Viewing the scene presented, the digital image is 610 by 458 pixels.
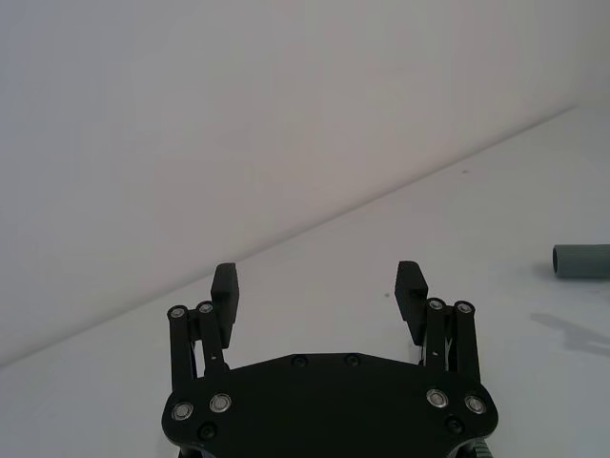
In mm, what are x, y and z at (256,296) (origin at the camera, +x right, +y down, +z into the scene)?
(-50, 70, 399)

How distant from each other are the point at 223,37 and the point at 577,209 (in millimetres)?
429

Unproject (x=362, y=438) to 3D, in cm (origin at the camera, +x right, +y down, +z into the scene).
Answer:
(1.3, 4.8, 8.5)

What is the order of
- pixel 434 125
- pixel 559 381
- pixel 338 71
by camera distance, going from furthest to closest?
pixel 434 125 > pixel 338 71 > pixel 559 381

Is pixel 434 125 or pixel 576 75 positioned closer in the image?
pixel 434 125

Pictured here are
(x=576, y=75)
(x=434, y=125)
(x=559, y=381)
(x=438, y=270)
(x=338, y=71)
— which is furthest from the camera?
(x=576, y=75)

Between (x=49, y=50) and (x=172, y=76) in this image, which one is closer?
(x=49, y=50)

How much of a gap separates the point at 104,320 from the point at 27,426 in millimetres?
113

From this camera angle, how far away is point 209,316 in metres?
0.14

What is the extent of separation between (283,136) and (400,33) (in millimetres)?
200

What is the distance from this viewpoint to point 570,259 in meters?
0.32

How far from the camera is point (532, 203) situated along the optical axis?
456mm

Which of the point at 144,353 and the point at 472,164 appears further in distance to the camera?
the point at 472,164

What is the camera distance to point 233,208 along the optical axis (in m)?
0.43

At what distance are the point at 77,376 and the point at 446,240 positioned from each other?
40.7 centimetres

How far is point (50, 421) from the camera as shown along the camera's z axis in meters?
0.32

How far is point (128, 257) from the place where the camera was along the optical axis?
1.275 feet

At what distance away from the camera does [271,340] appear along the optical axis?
33.9cm

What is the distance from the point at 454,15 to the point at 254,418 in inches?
21.64

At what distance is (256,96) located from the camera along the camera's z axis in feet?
1.30

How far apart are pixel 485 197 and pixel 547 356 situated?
262 mm

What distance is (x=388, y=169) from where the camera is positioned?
0.55 m

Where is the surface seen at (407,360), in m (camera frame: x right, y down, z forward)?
(0.082, 0.103, 0.296)
